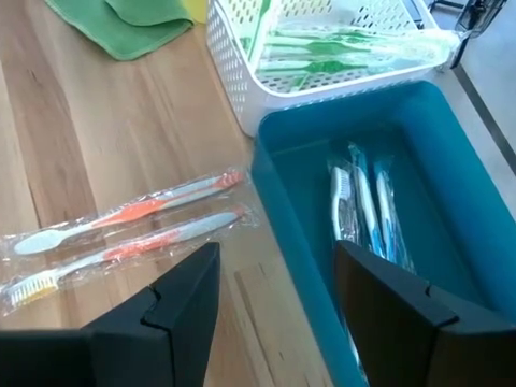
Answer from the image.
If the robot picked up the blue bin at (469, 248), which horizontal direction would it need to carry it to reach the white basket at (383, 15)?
Left

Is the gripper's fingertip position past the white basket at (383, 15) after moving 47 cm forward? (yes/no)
Yes

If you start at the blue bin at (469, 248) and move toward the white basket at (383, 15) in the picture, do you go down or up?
Up

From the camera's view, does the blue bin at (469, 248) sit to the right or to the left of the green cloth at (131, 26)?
Right

